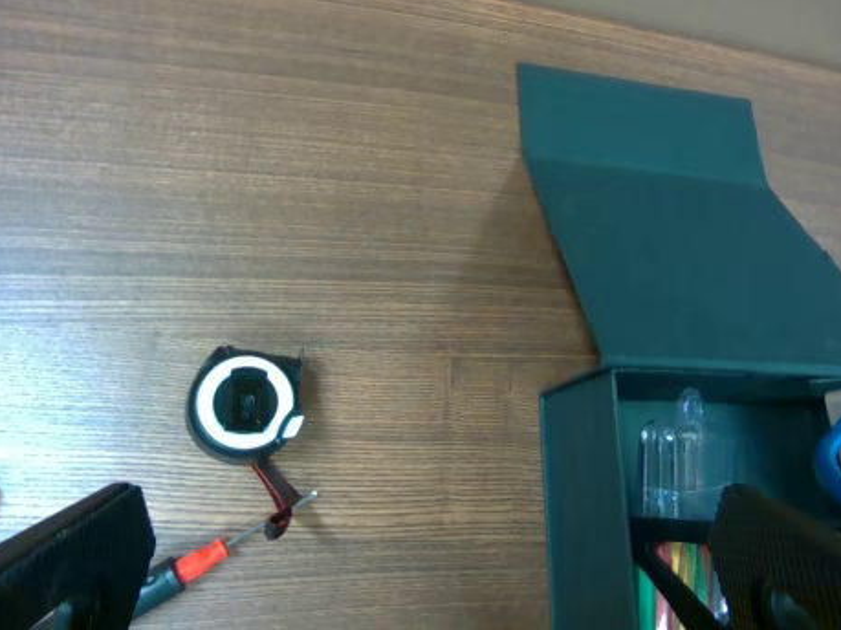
1. Can you confirm the red-handled screwdriver at pixel [174, 572] lies to the right of the end effector?
A) No B) Yes
A) No
2. How far away does the red-handled screwdriver at pixel [174, 572] sit from the point where this was shot?
A) 0.084 m B) 0.276 m C) 0.152 m D) 0.499 m
B) 0.276 m
3. Say whether I should move up or down, in my camera's view, to point at the red-handled screwdriver at pixel [174, 572].
A) up B) down
B) down
